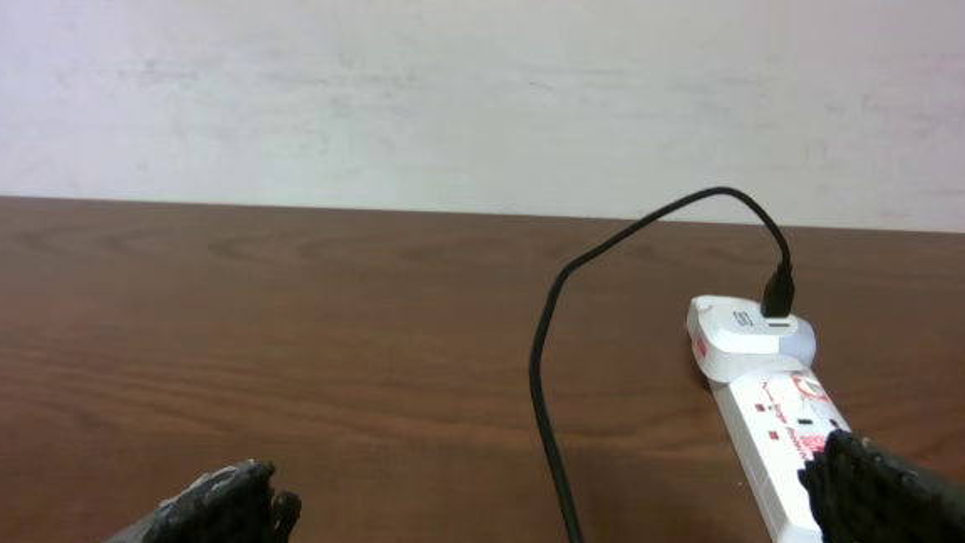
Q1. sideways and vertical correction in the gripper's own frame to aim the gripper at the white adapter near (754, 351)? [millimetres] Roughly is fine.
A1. 147mm to the right; 104mm down

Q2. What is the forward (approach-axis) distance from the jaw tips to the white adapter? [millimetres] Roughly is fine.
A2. 233mm

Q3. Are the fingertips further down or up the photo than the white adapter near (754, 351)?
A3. down

